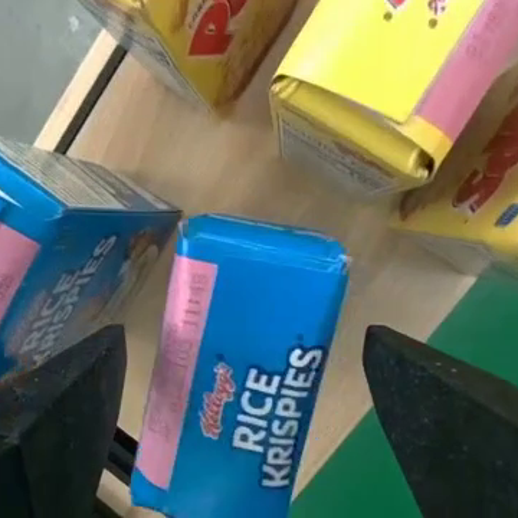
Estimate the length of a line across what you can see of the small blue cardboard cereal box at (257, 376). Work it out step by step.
True span ≈ 3.8 cm
Opposite edges: (156, 357), (316, 388)
Apparent span = √((316 - 156)² + (388 - 357)²) = 163 px
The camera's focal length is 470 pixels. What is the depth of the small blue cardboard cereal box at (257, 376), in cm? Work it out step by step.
Distance = focal length · true span / apparent span = 470 · 3.8 / 163 = 11.0 cm
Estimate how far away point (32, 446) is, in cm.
6.1
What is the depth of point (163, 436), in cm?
11.3
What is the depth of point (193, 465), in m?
0.11
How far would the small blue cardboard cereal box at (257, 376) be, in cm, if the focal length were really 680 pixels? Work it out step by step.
Distance = focal length · true span / apparent span = 680 · 3.8 / 163 = 15.9 cm
